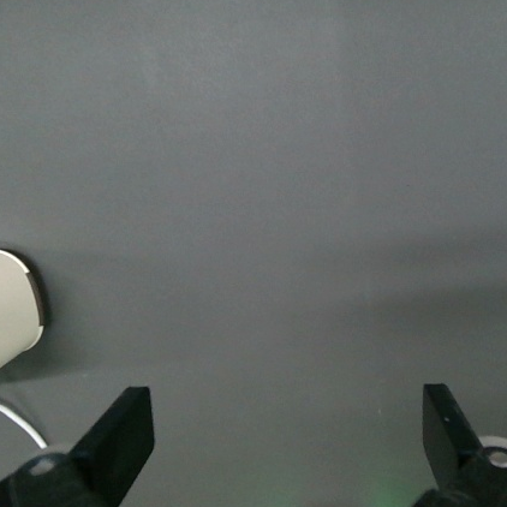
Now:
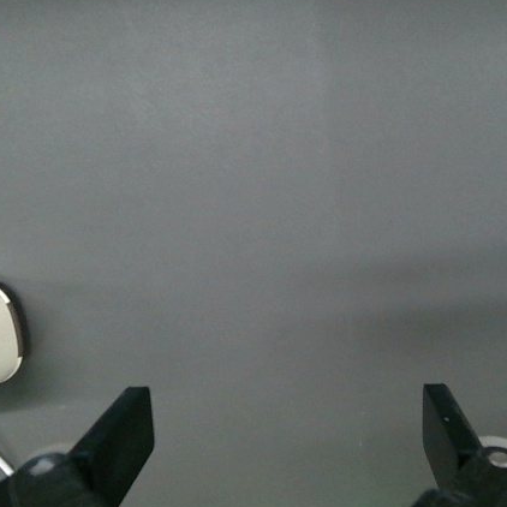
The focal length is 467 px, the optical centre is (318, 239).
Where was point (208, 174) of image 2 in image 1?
[221, 140]
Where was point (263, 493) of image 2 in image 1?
[283, 459]
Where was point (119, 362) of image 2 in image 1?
[138, 330]
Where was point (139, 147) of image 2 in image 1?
[151, 113]
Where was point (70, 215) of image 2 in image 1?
[84, 184]
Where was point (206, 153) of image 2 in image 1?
[218, 117]
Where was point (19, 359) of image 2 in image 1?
[41, 328]
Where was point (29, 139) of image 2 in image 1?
[40, 108]
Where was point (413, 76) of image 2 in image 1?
[432, 31]
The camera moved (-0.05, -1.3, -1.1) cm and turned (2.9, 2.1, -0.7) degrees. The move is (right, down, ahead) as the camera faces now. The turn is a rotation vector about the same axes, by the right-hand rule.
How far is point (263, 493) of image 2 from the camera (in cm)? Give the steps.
Match in image 1: (283, 459)
Lens distortion: small
With the camera's turn undone = (283, 459) rotated by (-2.9, -2.1, 0.7) degrees = (262, 489)
Parallax in y = 489 - 493 = -4 px, too small to triangulate
Estimated depth: about 62.7 cm
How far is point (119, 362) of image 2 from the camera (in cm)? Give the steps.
Match in image 1: (138, 330)
Lens distortion: small
With the camera's turn undone = (138, 330) rotated by (-2.9, -2.1, 0.7) degrees = (115, 354)
Parallax in y = 354 - 362 = -8 px, too small to triangulate
Estimated depth: about 58.7 cm
